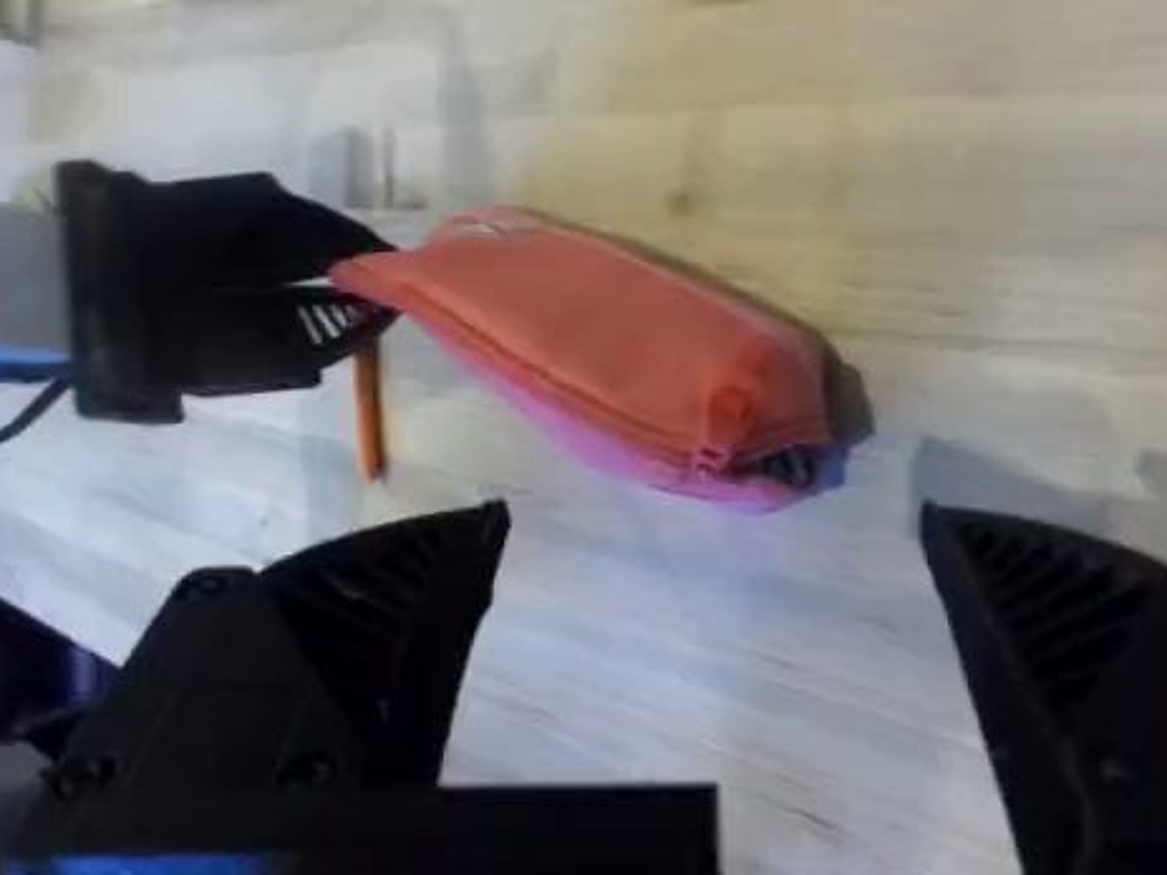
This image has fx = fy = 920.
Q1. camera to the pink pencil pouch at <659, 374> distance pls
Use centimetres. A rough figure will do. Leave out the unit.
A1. 32

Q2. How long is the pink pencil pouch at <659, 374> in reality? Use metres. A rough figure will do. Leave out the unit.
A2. 0.19

